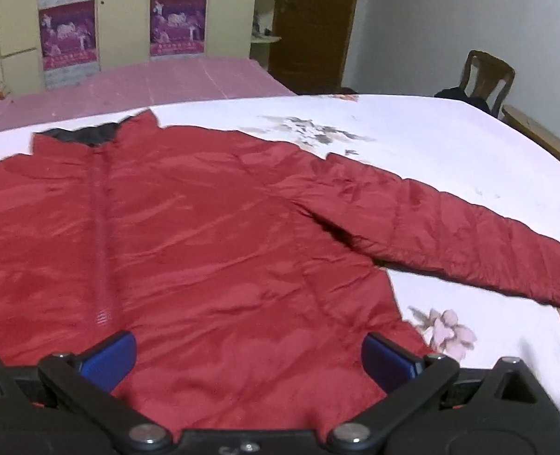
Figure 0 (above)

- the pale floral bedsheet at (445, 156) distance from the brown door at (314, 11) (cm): 294
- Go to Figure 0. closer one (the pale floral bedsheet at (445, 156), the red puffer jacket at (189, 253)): red puffer jacket
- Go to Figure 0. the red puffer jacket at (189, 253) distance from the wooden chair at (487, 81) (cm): 249
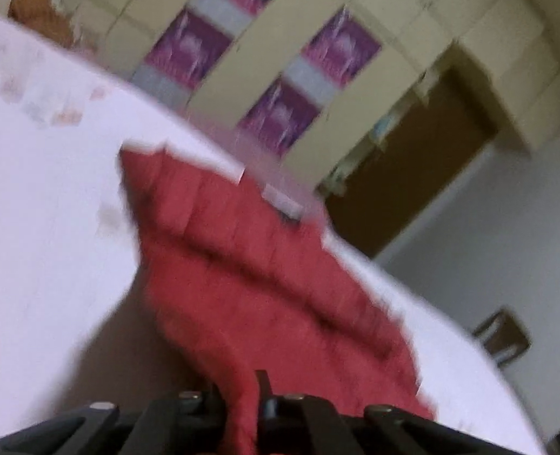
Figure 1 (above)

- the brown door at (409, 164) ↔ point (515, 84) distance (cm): 124
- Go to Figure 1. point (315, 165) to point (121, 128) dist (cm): 248
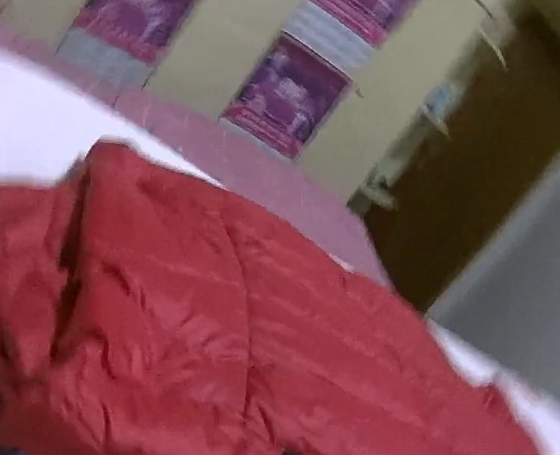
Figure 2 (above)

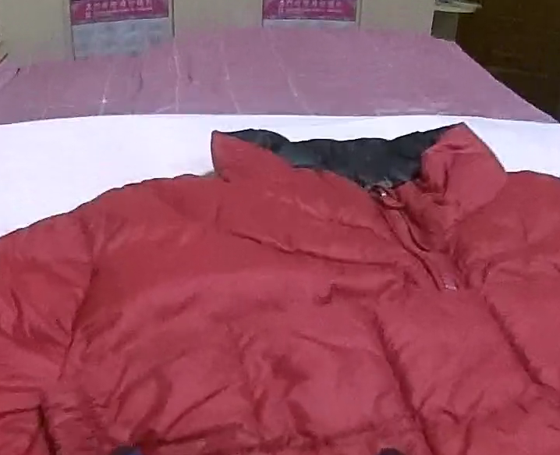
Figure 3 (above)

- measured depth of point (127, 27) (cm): 224
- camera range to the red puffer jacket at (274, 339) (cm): 22
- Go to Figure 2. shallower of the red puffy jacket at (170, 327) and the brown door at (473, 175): red puffy jacket
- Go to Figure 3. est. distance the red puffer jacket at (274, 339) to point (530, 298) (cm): 12
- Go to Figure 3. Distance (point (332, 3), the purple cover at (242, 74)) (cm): 105
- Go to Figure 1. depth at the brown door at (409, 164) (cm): 350
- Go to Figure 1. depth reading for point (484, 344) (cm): 252
